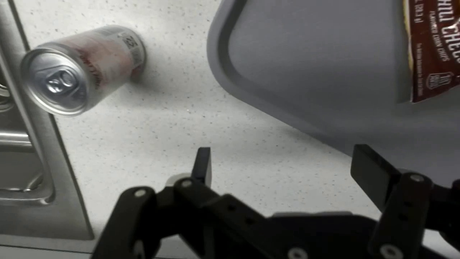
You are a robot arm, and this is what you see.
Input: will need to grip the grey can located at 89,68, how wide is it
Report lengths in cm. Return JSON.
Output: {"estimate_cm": 5.8}
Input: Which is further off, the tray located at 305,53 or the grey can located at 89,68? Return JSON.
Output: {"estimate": "tray"}
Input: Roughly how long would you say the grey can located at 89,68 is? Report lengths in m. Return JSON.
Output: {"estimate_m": 0.111}
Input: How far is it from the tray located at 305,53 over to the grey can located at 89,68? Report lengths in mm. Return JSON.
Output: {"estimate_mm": 197}
